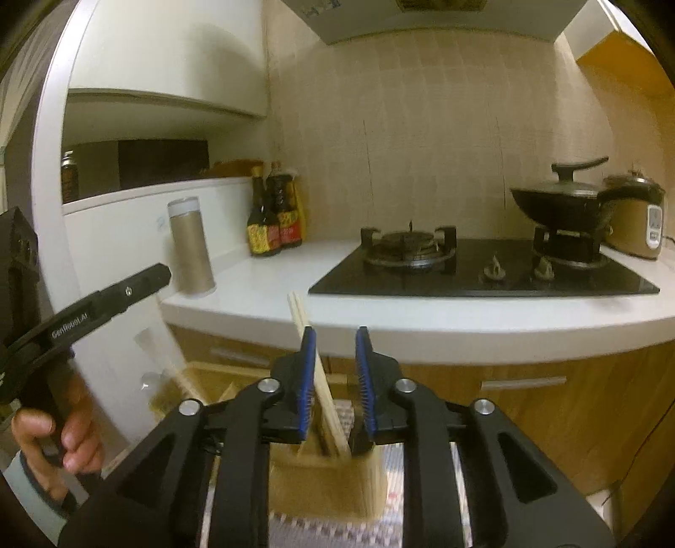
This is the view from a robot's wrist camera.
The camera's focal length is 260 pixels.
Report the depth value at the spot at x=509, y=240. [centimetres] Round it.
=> about 62 centimetres
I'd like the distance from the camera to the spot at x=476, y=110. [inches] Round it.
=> about 25 inches
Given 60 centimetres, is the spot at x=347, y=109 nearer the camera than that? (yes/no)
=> no
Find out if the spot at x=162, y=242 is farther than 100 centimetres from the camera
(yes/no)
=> no
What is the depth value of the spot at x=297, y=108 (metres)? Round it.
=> about 0.81 metres
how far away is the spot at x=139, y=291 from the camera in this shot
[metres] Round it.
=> about 0.14 metres
